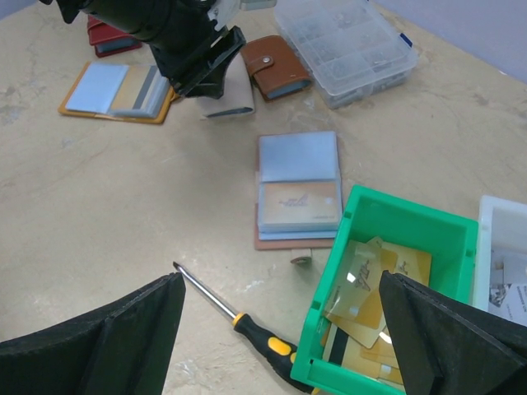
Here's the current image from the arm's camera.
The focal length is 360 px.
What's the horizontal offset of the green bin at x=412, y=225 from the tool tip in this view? 12.6 cm to the right
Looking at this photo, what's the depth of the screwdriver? 33.1 cm
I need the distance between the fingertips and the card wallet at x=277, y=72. 41.0 cm
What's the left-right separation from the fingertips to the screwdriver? 0.8 cm to the left
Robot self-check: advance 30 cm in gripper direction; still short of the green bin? no
